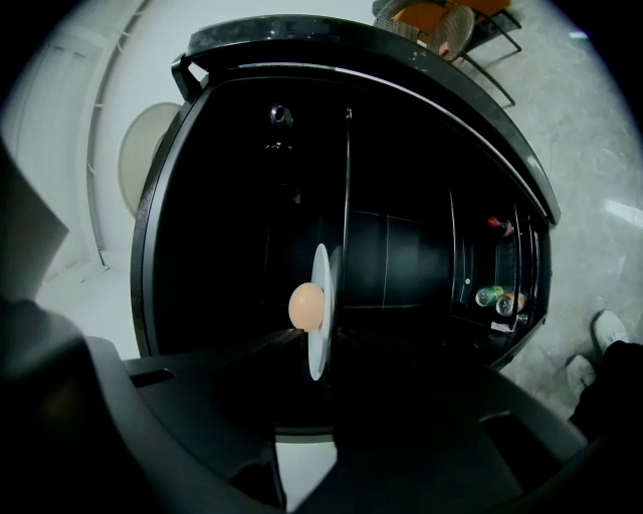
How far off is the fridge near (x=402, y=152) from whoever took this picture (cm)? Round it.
Looks like 18 centimetres.
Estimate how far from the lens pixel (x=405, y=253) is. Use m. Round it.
0.44 metres or so.
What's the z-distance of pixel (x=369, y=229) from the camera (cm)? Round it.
Estimated at 42 centimetres.
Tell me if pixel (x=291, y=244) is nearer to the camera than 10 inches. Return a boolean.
False
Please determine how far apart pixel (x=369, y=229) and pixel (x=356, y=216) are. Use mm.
About 53 millimetres.
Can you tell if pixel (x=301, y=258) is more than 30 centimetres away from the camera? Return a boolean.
True
